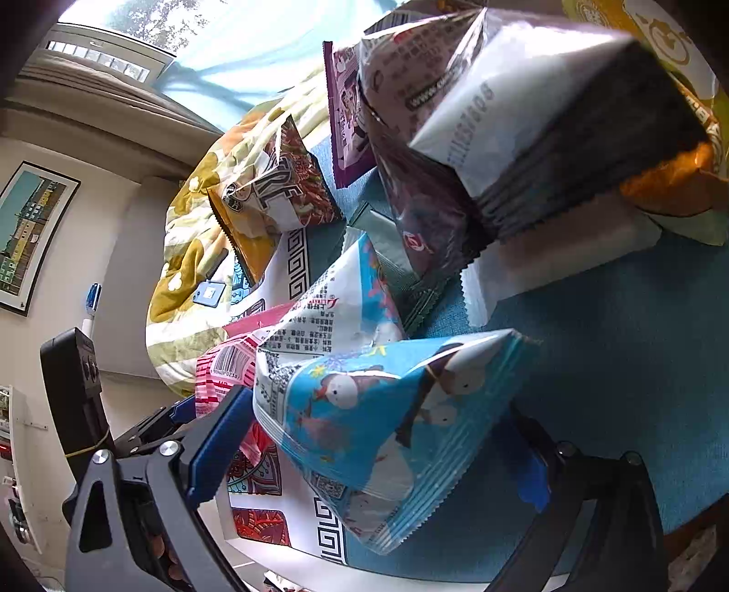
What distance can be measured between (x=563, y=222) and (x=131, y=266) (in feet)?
4.492

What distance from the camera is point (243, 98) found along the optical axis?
1002mm

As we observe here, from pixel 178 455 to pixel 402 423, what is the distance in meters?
0.069

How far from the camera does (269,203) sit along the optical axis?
184 millimetres

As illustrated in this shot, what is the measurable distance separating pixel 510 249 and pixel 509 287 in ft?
0.059

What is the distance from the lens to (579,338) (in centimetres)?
9.2

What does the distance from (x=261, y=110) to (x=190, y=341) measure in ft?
3.104

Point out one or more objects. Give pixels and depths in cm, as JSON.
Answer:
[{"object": "blue-and-white snack bag", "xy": [392, 419], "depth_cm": 6.9}]

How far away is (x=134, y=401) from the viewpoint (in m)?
0.788

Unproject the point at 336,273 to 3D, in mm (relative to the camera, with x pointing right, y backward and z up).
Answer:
(-12, -120, 16)

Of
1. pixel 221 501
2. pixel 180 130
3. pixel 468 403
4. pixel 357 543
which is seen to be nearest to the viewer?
pixel 468 403

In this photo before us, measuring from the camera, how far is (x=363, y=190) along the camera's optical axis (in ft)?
0.637

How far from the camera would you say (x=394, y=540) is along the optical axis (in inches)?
2.78

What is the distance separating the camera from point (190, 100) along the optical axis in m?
0.907

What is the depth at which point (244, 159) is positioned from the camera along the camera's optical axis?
0.855m

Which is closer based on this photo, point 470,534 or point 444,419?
point 444,419

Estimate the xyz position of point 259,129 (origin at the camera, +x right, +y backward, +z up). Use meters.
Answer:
(-0.376, -0.796, 0.646)

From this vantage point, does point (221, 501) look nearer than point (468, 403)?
No
